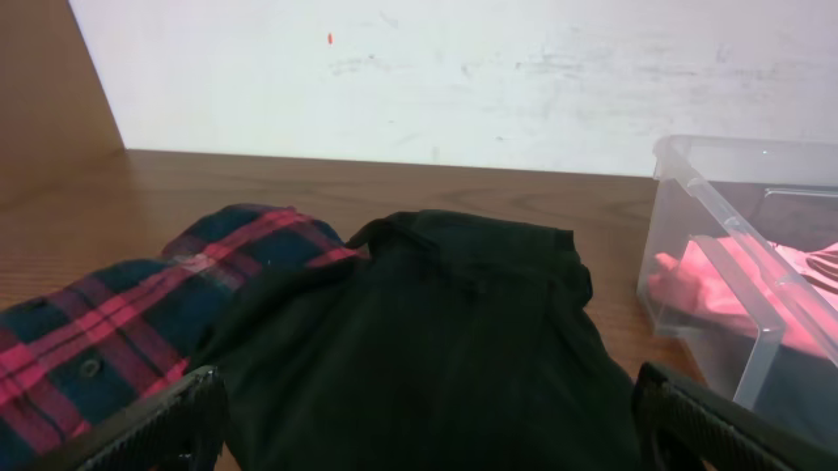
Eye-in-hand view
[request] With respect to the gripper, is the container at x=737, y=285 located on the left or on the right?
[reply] Right.
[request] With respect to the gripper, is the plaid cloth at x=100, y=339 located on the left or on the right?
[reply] Left.
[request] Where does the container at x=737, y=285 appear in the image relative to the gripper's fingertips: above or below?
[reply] Above.
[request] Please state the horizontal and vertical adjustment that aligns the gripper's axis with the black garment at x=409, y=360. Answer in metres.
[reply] Left 0.007 metres and down 0.110 metres.
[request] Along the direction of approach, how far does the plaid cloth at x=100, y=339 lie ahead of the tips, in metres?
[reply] 0.130 metres.
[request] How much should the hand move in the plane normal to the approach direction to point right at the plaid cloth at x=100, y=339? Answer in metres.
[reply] Left 0.194 metres and down 0.096 metres.
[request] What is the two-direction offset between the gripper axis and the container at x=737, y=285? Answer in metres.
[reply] Right 0.174 metres and down 0.053 metres.
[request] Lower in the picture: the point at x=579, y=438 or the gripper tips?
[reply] The point at x=579, y=438.
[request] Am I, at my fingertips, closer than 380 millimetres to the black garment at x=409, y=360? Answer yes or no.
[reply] Yes.
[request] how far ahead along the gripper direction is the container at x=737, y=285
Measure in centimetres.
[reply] 12.5 centimetres.
